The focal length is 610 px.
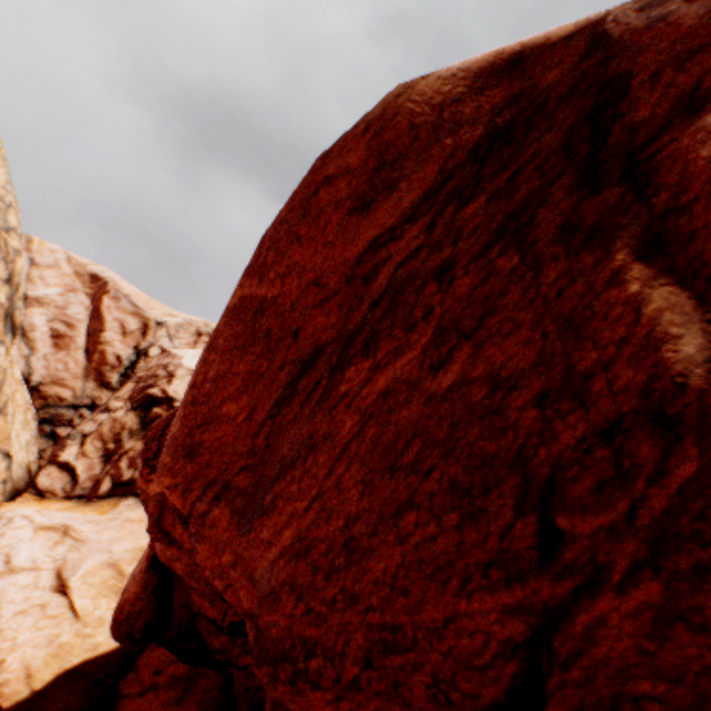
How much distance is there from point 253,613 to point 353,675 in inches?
57.7

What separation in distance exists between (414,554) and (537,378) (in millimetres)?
1468

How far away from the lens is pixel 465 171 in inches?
217

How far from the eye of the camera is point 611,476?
344 cm

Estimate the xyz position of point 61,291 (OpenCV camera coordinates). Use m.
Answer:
(-19.59, -4.04, 42.89)

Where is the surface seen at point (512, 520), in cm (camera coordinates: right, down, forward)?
(101, 106, 372)

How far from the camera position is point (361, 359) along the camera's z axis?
17.1ft

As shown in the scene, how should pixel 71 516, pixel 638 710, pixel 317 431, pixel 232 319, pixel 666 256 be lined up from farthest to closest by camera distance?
pixel 71 516 > pixel 232 319 > pixel 317 431 > pixel 666 256 > pixel 638 710

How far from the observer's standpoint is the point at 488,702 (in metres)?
3.55

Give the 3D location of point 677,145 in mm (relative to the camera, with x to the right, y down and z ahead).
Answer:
(2223, -1422, 4249)

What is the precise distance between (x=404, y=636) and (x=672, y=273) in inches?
117

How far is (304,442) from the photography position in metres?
5.29

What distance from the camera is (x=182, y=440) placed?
283 inches

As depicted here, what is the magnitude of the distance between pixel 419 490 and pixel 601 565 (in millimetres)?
1343

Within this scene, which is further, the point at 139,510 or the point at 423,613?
the point at 139,510

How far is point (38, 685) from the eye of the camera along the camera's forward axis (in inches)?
769

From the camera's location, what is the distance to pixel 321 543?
467 centimetres

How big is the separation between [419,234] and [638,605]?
340 centimetres

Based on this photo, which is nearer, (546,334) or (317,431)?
(546,334)

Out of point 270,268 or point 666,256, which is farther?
point 270,268

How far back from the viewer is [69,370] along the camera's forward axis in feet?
128

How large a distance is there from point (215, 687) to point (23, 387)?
22952mm

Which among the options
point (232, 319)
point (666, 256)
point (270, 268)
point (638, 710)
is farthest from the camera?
point (232, 319)
